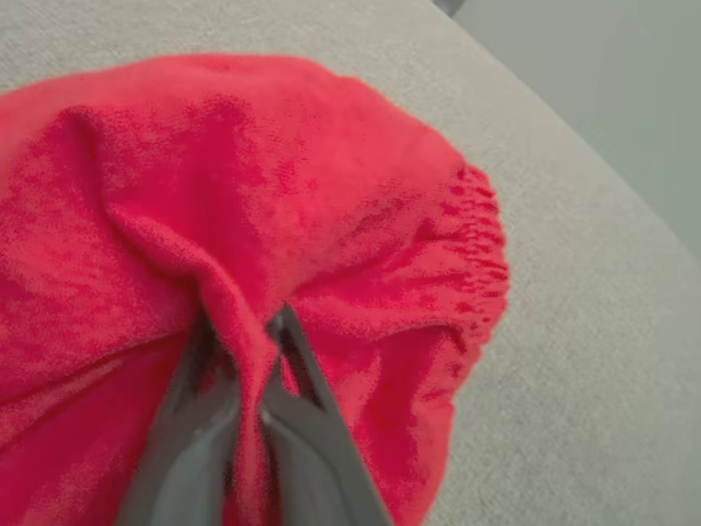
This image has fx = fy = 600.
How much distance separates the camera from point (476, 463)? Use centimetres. Approximately 22.5cm.
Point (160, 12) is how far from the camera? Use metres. Approximately 0.291m.
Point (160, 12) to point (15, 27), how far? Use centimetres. Approximately 8.1cm.
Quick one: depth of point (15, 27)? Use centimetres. Approximately 22.7cm.
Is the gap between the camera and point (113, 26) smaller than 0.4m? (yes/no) Yes.
